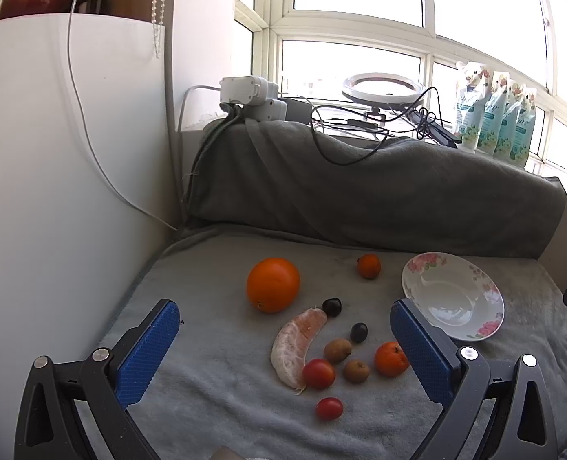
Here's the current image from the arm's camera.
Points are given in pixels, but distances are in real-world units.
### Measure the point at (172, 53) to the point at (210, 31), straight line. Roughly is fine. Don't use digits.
Seven inches.

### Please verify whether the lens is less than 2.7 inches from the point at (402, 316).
No.

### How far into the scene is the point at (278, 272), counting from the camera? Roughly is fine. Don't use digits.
Twelve inches.

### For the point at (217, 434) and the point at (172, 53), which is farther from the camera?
The point at (172, 53).

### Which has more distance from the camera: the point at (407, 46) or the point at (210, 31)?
The point at (407, 46).

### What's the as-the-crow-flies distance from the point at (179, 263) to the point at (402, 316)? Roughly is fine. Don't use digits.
Fourteen inches.

